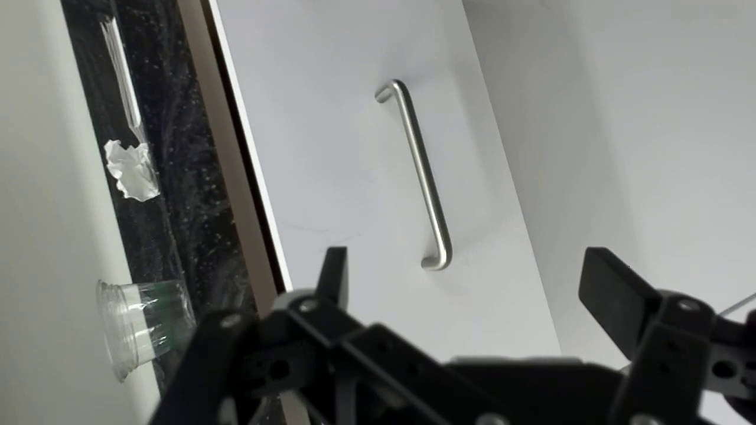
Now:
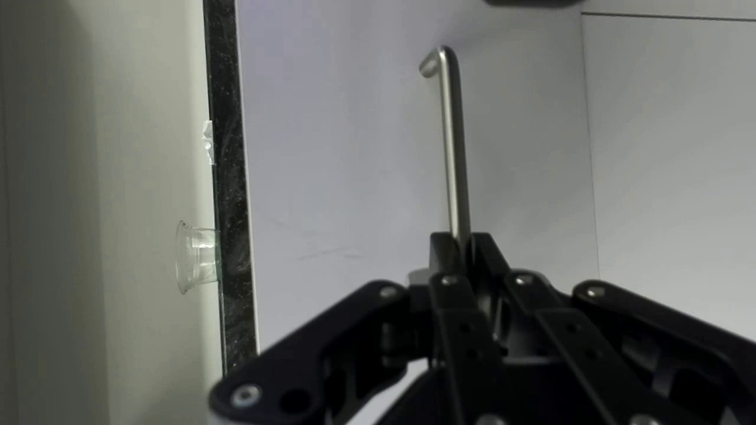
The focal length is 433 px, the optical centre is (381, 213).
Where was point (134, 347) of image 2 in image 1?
out of view
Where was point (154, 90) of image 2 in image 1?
[19, 127]
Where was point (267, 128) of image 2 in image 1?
out of view
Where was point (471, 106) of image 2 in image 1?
out of view
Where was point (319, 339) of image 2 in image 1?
on the gripper
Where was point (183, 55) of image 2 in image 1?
[53, 80]
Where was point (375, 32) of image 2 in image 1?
out of view
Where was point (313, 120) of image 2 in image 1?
out of view
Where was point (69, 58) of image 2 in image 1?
out of view
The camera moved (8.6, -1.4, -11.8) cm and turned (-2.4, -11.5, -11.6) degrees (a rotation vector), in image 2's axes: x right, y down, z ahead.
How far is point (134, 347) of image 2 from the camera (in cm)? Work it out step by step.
In image 1: out of view, so can't triangulate
Depth ≈ 94.3 cm
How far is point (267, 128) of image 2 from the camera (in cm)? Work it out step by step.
In image 1: out of view, so can't triangulate
Depth ≈ 18.6 cm
